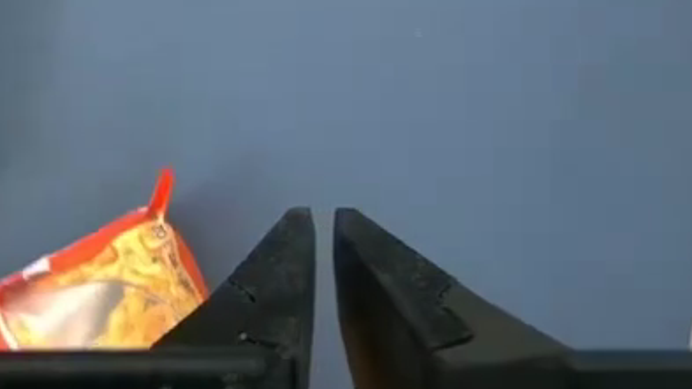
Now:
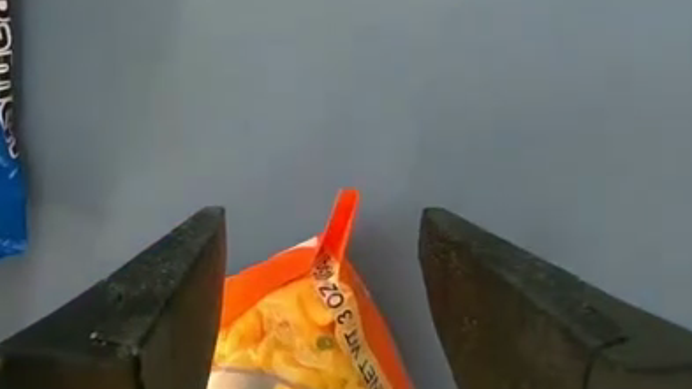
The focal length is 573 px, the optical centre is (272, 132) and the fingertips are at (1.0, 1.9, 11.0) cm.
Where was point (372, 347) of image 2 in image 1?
[183, 263]
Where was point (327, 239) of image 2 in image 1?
[154, 202]
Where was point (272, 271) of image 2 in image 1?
[120, 224]
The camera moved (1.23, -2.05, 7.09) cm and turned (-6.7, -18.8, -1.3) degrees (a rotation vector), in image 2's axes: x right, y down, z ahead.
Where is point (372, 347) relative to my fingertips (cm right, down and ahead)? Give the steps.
In image 1: (183, 263)
Lens distortion: small
Corrected for the turn = (183, 263) rotated by (6.7, 18.8, 1.3) degrees = (371, 194)
Disparity in y = 194 - 347 = -153 px
Pixels from centre = 194 - 132 = 62 px
Depth = (focal length · move down - pixels from centre · move ahead) / disparity = (573 · (-2.05) - 62 · 7.09) / (-153) = (-1174.65 - 439.58) / (-153) = -1614.23 / (-153) = 10.6 cm
Right of the camera = (x - centre x) · depth / focal length = (372 - 272) · 10.6 / 573 = 1.8 cm
Down from the camera = (y - centre y) · depth / focal length = (347 - 132) · 10.6 / 573 = 4.0 cm
From the fingertips = (right, down, depth) - fingertips = (1.8, 4.0, 10.6) - (1.0, 1.9, 11.0) = (0.8, 2.1, -0.4) cm
Would closing now pinch that exact spot? maybe
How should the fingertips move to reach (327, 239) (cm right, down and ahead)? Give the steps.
In image 1: (154, 202)
Lens distortion: small
Corrected for the turn = (154, 202) rotated by (6.7, 18.8, 1.3) degrees = (344, 133)
Disparity in y = 133 - 239 = -106 px
Pixels from centre = 133 - 132 = 1 px
Depth = (focal length · move down - pixels from centre · move ahead) / disparity = (573 · (-2.05) - 1 · 7.09) / (-106) = (-1174.65 - 7.09) / (-106) = -1181.74 / (-106) = 11.1 cm
Right of the camera = (x - centre x) · depth / focal length = (327 - 272) · 11.1 / 573 = 1.1 cm
Down from the camera = (y - centre y) · depth / focal length = (239 - 132) · 11.1 / 573 = 2.1 cm
From the fingertips = (right, down, depth) - fingertips = (1.1, 2.1, 11.1) - (1.0, 1.9, 11.0) = (0.1, 0.2, 0.1) cm
Would closing now pinch that exact spot? yes
